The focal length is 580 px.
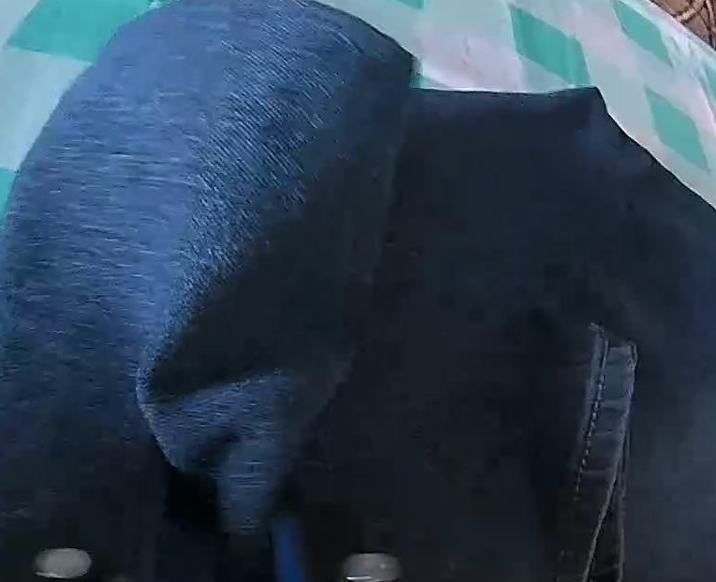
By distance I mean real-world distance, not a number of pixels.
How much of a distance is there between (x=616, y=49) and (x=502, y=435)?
311 millimetres

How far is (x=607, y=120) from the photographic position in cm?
24.7

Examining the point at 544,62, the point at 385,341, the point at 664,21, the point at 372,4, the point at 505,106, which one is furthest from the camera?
the point at 664,21

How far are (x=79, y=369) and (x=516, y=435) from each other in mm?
134

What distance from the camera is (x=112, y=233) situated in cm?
12.2

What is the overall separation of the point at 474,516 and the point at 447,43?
0.219 meters

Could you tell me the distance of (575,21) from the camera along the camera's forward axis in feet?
1.134

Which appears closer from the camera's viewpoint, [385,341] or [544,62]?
[385,341]

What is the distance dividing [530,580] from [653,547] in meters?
0.065

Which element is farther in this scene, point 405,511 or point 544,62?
point 544,62

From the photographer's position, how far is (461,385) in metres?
0.179

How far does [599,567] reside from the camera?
0.554ft

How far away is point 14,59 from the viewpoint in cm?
18.0

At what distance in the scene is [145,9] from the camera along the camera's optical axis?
0.212m

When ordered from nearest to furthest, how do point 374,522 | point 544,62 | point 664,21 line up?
point 374,522, point 544,62, point 664,21

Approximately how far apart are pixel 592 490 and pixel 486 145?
133 mm

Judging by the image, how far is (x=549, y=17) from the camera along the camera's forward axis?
332 millimetres

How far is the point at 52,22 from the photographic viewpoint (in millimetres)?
194

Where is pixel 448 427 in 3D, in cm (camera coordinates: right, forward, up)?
(2.9, 17.2, -4.1)

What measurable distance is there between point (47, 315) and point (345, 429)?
85 millimetres

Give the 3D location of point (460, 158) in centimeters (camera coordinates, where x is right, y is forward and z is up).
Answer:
(4.1, 21.6, 5.0)

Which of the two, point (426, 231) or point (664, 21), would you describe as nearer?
point (426, 231)

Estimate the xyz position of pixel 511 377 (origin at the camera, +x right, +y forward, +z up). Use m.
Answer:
(0.052, 0.188, -0.028)
